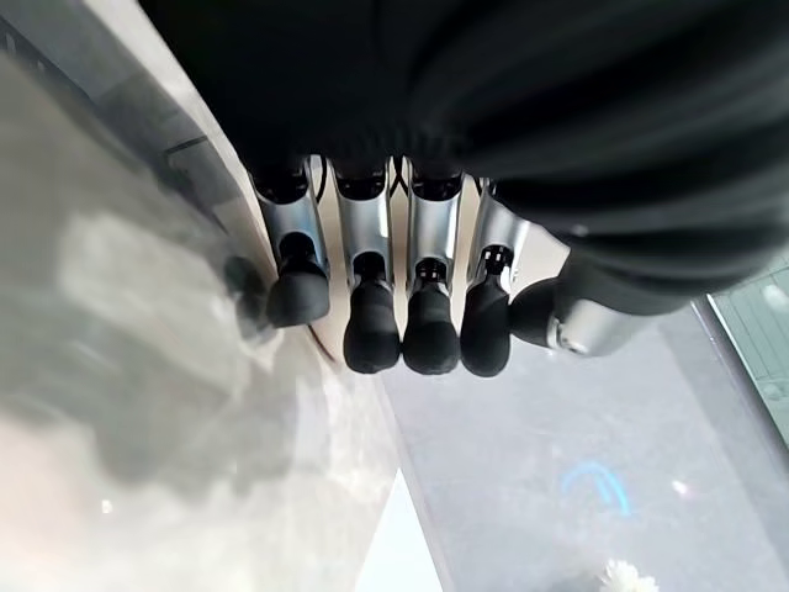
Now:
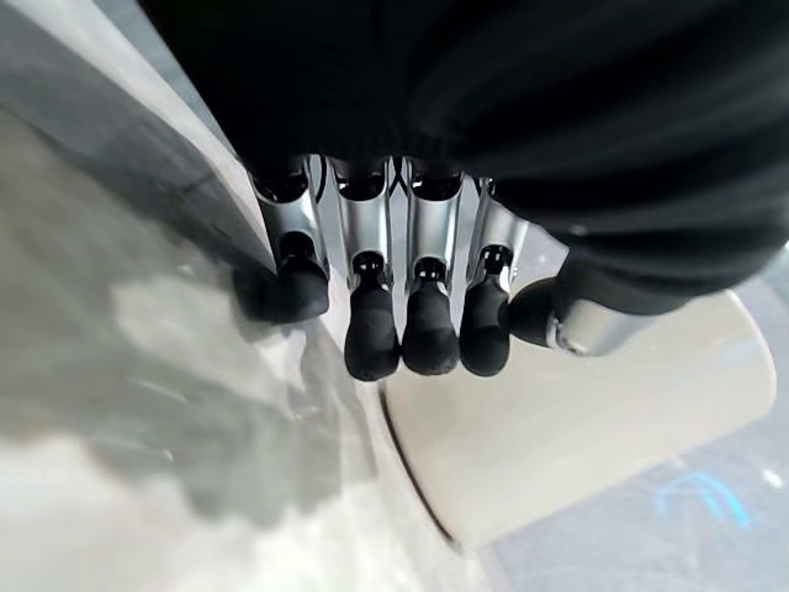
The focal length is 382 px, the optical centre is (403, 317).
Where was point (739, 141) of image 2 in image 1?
on the gripper
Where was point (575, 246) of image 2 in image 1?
on the gripper
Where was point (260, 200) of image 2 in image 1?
on the gripper
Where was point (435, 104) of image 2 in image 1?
on the gripper
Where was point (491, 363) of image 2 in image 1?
on the gripper
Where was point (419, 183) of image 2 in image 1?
on the gripper
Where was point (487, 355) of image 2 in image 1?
on the gripper
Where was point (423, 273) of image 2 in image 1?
on the gripper
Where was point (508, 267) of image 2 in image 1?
on the gripper
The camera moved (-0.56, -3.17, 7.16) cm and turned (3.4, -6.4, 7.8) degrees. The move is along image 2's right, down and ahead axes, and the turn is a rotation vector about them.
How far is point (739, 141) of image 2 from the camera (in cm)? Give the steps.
Same point in image 1: it moves with the camera, so can't triangulate
Estimated depth ≈ 4.9 cm
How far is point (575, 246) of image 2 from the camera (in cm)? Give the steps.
Same point in image 1: it moves with the camera, so can't triangulate
Estimated depth ≈ 7.7 cm
